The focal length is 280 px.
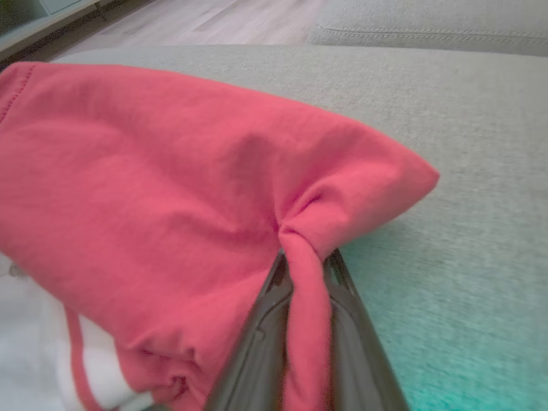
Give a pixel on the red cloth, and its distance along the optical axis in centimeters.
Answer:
(166,188), 11.3 centimeters

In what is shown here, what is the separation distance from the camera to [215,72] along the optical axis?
0.25 metres

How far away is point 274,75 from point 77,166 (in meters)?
0.15

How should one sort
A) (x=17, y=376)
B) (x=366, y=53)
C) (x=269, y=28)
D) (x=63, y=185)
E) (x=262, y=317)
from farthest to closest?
(x=269, y=28) > (x=366, y=53) > (x=63, y=185) > (x=17, y=376) > (x=262, y=317)

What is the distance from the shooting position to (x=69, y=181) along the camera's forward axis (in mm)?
119

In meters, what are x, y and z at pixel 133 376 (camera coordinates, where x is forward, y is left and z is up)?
(0.079, 0.040, -0.048)

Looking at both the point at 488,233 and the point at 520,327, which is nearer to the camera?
the point at 520,327

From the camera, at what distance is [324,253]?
8.4cm

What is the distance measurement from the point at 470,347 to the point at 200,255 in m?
0.09

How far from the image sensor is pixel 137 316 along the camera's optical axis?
0.09 metres

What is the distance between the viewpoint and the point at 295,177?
0.316 feet

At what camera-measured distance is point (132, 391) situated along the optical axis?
0.255 ft

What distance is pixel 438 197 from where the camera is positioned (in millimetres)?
112

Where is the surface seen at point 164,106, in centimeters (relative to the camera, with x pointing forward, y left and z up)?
(12.0, 4.3, 3.9)

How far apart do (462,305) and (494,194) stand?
53mm

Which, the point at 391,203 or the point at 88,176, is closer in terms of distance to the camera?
the point at 391,203

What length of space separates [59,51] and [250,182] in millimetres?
2295

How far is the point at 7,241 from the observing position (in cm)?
10.6
